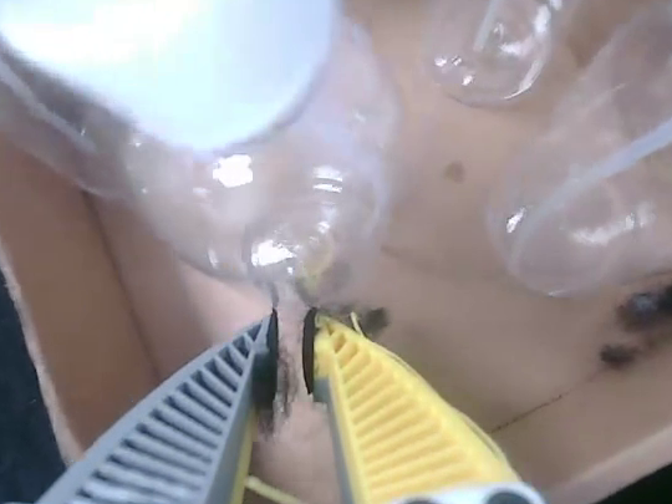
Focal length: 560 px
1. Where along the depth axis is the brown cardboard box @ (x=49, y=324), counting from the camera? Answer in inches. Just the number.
4.5
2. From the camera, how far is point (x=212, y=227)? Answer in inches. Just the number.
6.2
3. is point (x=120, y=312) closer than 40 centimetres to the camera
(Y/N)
Y.
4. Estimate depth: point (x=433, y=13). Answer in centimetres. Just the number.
17.3
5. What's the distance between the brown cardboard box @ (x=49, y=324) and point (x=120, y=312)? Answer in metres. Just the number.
0.036
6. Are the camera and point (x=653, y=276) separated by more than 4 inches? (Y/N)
Y.
